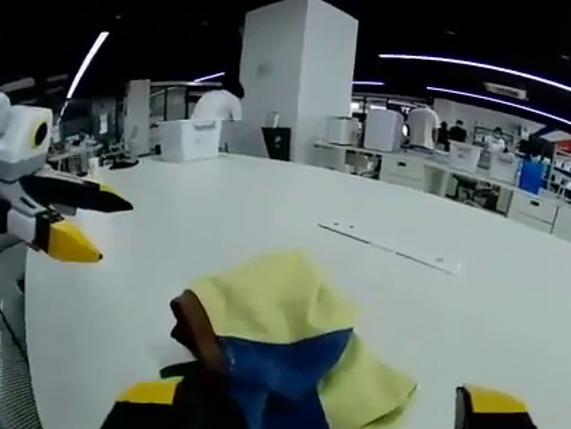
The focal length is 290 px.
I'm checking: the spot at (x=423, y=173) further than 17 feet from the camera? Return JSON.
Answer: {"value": false}
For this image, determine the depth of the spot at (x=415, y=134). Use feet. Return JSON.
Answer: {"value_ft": 13}
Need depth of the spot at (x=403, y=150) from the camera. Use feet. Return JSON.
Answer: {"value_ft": 9}
